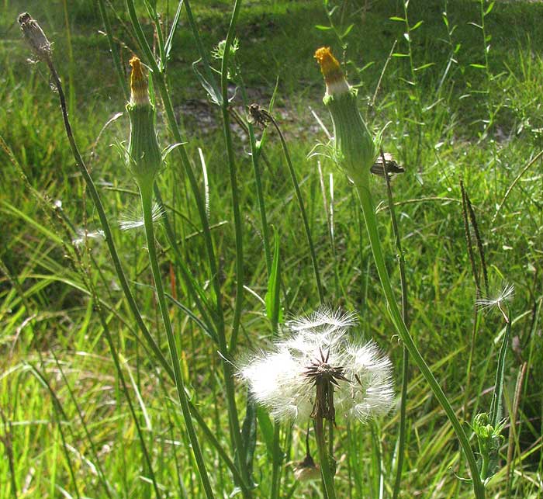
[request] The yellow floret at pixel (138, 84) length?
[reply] 1.3 centimetres
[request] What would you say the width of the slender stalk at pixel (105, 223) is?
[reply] 0.2 centimetres
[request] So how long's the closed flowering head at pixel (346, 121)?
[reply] 3.6 centimetres
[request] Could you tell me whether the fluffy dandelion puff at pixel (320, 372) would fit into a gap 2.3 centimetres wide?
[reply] nope
